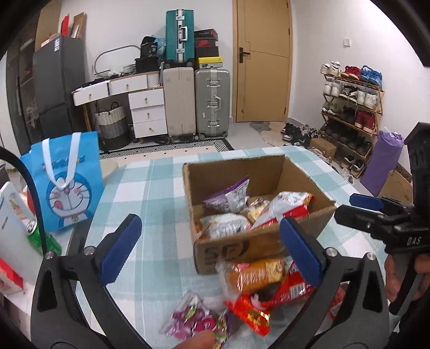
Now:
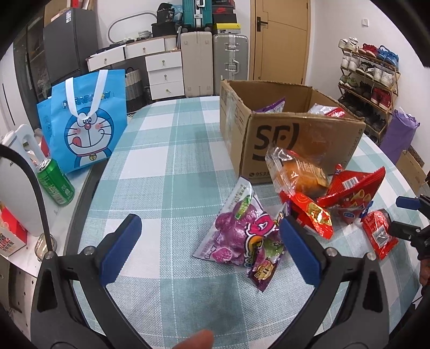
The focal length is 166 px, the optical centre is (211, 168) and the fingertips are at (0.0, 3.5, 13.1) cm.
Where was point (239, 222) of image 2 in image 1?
[187, 323]
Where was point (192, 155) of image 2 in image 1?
[159, 240]
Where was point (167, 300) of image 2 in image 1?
out of view
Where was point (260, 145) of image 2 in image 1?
[210, 256]
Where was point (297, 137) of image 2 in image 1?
[248, 247]
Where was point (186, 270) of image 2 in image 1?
[156, 341]
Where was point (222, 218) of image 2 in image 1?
[177, 315]
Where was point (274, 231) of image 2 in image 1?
[217, 329]
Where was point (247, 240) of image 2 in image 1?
[193, 335]
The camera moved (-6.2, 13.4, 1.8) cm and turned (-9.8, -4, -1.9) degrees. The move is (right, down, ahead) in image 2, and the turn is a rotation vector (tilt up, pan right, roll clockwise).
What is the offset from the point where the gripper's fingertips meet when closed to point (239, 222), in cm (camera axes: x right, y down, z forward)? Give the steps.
Same point in image 1: (187, 323)
Lens distortion: too large to triangulate
Depth by eye ≈ 18.5 cm
Right of the camera ≈ 3.3 cm
Down from the camera ≈ 6.4 cm
From the fingertips = (right, down, depth) − fingertips = (3.3, 6.4, 18.5) − (0.0, 3.5, 13.1) = (3.3, 2.9, 5.4) cm
If I closed now, would that point be between the fingertips? no
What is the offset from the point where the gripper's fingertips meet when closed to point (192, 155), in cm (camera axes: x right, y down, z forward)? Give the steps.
Same point in image 1: (159, 240)
Lens distortion: too large to triangulate
Depth by eye ≈ 37.5 cm
Right of the camera = (x − centre x) × depth ÷ focal length = (192 − 211) × 37.5 ÷ 166 = -4.3 cm
Down from the camera = (y − centre y) × depth ÷ focal length = (155 − 168) × 37.5 ÷ 166 = -2.9 cm
From the fingertips = (right, down, depth) − fingertips = (-4.3, -2.9, 37.5) − (0.0, 3.5, 13.1) = (-4.3, -6.4, 24.4) cm
If I closed now, would that point be between the fingertips? no
